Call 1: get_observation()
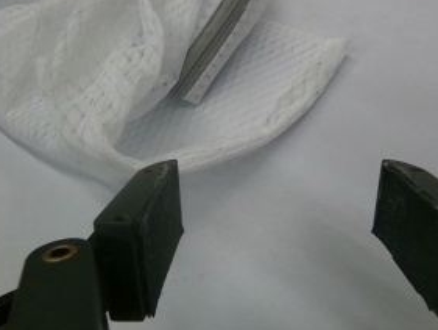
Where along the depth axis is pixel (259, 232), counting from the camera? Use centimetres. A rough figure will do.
15 centimeters

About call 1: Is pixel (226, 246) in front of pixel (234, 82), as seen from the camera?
yes

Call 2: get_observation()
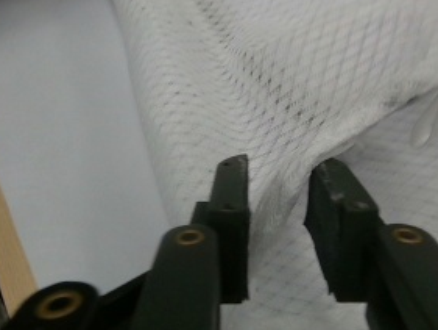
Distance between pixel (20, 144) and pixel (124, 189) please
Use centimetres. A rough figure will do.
9 centimeters

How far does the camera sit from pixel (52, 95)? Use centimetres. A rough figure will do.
24 centimeters

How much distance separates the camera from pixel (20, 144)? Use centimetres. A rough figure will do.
23 centimeters

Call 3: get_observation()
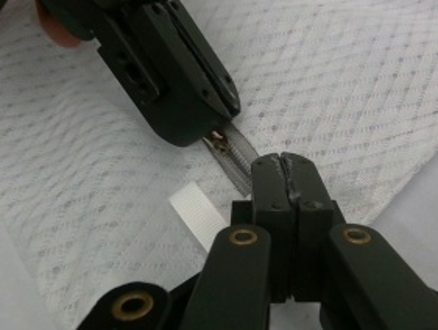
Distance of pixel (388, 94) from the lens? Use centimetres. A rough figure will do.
12 centimeters

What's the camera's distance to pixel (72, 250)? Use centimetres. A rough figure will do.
12 centimeters

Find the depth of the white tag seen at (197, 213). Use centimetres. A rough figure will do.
11 centimeters

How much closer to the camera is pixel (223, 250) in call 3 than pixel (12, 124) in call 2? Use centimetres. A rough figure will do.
17 centimeters

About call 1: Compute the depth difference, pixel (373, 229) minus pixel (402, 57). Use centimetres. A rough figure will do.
-8 centimeters

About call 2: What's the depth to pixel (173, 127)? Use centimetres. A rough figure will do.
17 centimeters

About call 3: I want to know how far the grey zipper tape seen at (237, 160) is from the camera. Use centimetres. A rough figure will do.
12 centimeters

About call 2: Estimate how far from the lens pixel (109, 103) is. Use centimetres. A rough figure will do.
22 centimeters

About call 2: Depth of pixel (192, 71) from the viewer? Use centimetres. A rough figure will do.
18 centimeters

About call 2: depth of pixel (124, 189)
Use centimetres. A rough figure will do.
19 centimeters

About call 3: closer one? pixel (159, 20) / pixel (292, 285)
pixel (292, 285)

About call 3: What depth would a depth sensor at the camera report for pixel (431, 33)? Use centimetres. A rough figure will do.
13 centimeters

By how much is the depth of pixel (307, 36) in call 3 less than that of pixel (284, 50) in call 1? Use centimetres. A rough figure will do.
6 centimeters

